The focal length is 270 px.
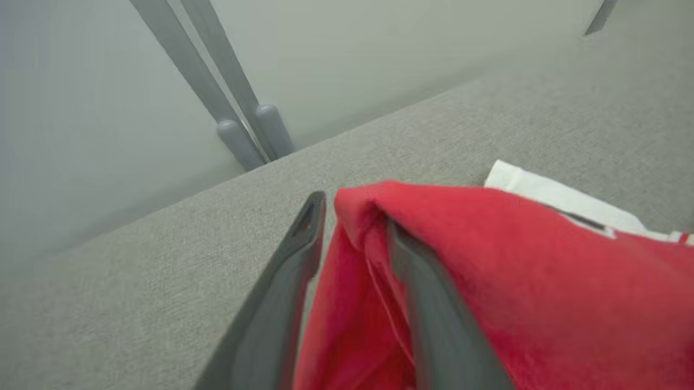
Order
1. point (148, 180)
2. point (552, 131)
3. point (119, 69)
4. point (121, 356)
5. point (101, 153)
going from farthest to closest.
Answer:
point (148, 180)
point (101, 153)
point (119, 69)
point (552, 131)
point (121, 356)

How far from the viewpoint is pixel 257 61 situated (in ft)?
1.332

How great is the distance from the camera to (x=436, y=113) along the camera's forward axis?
0.272 metres

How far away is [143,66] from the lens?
1.131ft

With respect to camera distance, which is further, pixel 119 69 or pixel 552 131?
pixel 119 69

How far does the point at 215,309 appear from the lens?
16.6 cm

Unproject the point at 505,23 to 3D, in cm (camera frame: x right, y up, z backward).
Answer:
(33.2, 34.1, -53.6)

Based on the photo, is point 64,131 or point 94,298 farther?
point 64,131

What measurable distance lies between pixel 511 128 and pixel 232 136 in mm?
430

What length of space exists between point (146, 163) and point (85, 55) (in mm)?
186

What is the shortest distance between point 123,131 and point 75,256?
0.851ft

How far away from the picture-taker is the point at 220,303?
0.168 m

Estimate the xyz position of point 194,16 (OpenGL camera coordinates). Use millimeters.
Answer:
(-196, 220, -331)

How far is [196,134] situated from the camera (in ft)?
1.475

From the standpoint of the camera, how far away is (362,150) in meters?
0.247

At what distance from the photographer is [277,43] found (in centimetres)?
39.8

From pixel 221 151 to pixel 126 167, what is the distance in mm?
154

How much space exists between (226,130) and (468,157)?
0.407 m

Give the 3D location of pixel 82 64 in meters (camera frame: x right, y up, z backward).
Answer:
(-0.332, 0.154, -0.313)

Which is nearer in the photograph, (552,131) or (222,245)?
(222,245)

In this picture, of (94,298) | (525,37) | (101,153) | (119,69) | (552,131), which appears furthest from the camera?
(525,37)

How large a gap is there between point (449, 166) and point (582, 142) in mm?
120

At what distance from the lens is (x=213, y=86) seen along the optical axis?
15.98 inches
